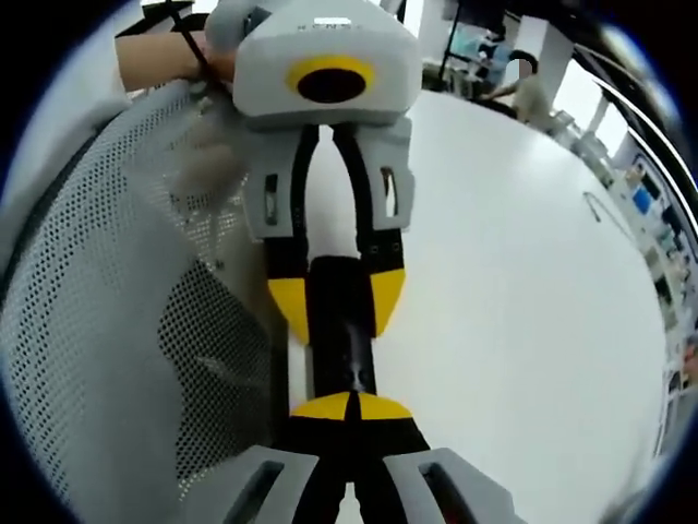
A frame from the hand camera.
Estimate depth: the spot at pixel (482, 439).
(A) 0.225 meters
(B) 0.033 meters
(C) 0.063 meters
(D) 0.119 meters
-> (D) 0.119 meters
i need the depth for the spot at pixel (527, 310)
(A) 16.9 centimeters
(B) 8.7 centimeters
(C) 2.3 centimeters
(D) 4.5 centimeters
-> (A) 16.9 centimeters
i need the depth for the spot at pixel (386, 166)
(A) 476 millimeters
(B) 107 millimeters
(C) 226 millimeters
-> (B) 107 millimeters
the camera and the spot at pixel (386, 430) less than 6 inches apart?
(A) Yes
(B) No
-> (A) Yes
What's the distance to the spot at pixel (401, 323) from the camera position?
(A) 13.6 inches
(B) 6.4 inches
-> (B) 6.4 inches
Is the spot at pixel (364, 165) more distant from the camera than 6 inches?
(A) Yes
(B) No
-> (B) No
